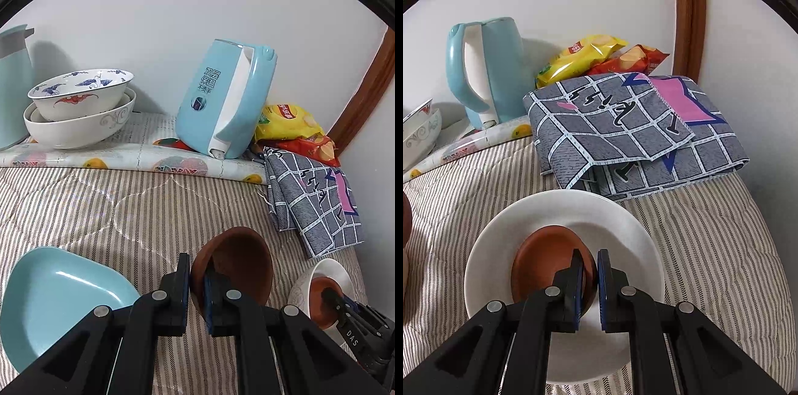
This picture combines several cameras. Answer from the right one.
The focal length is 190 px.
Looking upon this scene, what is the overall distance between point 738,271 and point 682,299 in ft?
0.238

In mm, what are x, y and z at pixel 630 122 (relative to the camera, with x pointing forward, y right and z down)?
(211, 37, -91)

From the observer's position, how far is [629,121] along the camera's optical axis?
0.693 feet

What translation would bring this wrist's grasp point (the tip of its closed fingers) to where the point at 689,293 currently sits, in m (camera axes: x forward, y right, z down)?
(0.008, 0.085, 0.040)

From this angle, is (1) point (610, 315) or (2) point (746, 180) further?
(2) point (746, 180)

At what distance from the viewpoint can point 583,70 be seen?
274mm

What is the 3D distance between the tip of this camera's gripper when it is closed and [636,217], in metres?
0.071

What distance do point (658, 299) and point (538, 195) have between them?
100 mm

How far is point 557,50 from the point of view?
0.313 metres

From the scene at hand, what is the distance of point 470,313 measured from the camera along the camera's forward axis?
0.075 m

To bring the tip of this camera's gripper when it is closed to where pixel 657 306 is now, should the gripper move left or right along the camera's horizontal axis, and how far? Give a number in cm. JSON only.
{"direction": "right", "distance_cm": 3.1}

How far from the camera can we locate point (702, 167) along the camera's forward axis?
0.662 feet

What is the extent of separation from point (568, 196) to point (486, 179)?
16.3 centimetres

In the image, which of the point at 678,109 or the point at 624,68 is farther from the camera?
the point at 624,68

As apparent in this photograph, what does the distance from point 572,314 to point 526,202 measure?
8.2cm

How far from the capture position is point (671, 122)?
20.9 cm

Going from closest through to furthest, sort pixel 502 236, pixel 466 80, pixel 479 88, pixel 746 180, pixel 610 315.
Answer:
pixel 610 315 → pixel 502 236 → pixel 466 80 → pixel 479 88 → pixel 746 180

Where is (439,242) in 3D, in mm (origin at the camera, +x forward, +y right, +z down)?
(162, -198, 52)

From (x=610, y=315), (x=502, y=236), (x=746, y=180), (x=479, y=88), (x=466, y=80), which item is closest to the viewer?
(x=610, y=315)

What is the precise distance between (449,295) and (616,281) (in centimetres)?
18.0

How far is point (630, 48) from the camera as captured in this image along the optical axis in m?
0.232

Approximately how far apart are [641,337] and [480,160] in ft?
0.972

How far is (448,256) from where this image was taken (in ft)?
0.497

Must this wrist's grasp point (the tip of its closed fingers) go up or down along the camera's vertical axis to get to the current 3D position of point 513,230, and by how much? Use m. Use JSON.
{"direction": "up", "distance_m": 0.021}

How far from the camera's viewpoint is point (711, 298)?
130 mm

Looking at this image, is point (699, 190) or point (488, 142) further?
point (488, 142)

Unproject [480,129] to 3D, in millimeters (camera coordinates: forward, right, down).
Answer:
(270, -211, -125)
